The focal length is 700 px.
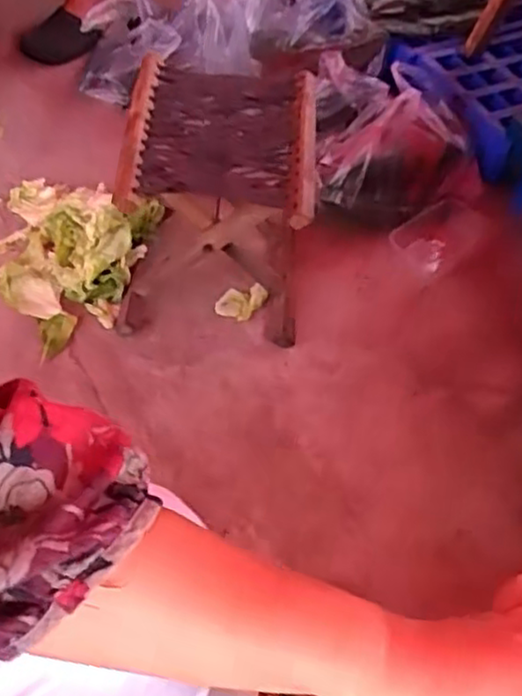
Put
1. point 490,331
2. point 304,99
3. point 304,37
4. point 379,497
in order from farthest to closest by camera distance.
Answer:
1. point 304,37
2. point 490,331
3. point 304,99
4. point 379,497

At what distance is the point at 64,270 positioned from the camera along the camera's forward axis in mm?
1205

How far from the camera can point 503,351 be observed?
124.6 cm

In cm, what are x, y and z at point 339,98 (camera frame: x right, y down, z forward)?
(16.9, -54.7, 157.0)

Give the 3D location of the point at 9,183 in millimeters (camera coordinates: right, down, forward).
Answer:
(-511, -335, 1393)

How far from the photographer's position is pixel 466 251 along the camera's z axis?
1.423m

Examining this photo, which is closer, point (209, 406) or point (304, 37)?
point (209, 406)

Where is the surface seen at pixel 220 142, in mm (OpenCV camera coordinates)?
(-63, -313, 1075)

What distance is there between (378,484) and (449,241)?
2.058ft

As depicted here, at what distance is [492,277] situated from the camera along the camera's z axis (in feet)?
4.310

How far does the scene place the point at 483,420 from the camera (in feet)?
3.615

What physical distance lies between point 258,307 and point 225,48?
2.186 ft

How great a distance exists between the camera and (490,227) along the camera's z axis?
4.730ft

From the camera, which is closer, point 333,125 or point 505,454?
point 505,454

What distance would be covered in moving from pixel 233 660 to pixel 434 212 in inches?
50.45

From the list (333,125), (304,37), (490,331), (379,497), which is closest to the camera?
(379,497)

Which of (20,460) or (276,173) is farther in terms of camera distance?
(276,173)

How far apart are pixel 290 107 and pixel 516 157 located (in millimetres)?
566

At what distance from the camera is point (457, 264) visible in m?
1.422

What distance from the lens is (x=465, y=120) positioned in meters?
1.623

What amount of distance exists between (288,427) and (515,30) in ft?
4.731

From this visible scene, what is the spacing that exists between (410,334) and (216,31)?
779 mm

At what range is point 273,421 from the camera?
1067 millimetres
